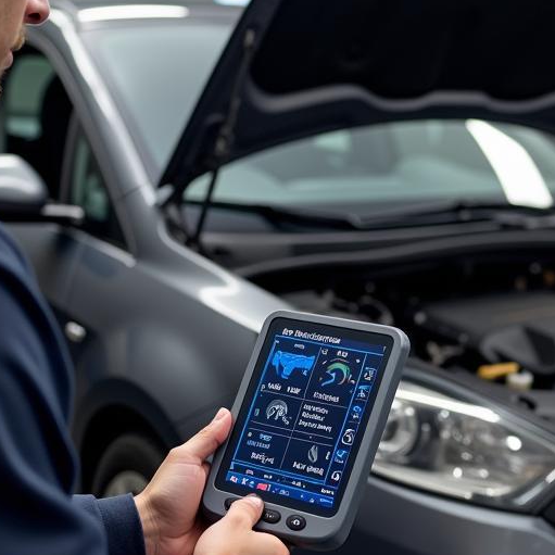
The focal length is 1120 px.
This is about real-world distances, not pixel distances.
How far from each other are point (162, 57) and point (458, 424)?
1.25 meters

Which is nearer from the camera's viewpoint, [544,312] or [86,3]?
[544,312]

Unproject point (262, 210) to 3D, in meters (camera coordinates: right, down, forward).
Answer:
(-0.03, -0.14, 2.40)

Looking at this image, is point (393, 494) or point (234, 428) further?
point (393, 494)

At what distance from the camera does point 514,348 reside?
2.09 meters

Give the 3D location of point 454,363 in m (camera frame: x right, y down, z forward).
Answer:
(0.34, 0.16, 2.12)

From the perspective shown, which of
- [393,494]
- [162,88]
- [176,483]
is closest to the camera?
[176,483]

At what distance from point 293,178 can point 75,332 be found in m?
0.62

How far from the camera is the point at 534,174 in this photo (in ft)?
9.56

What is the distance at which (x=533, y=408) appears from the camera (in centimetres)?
184

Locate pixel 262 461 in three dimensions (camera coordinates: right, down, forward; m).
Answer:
(-0.01, 0.18, 1.11)

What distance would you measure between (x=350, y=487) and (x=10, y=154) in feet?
6.71

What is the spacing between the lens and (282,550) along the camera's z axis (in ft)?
3.19

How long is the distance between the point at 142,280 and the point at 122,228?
0.17 metres

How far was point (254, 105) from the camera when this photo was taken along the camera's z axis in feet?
7.24

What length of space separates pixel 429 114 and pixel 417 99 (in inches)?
2.3

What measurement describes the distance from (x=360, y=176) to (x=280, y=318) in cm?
147

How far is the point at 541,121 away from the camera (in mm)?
2795

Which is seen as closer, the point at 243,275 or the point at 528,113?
the point at 243,275

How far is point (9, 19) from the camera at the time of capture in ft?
2.81

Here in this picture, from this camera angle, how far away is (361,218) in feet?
8.04

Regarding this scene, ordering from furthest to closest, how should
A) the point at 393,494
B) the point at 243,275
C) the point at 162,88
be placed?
1. the point at 162,88
2. the point at 243,275
3. the point at 393,494

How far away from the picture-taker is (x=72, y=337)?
2.27 m
